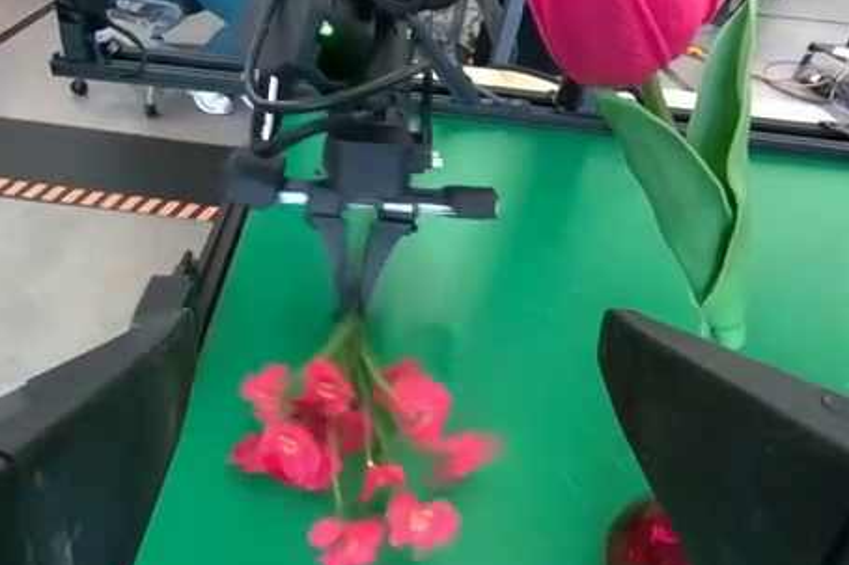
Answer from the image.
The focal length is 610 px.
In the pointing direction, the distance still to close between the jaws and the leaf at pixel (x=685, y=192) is 5.9 cm.
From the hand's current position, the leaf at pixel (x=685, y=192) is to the right.
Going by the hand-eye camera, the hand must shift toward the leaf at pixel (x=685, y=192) up.
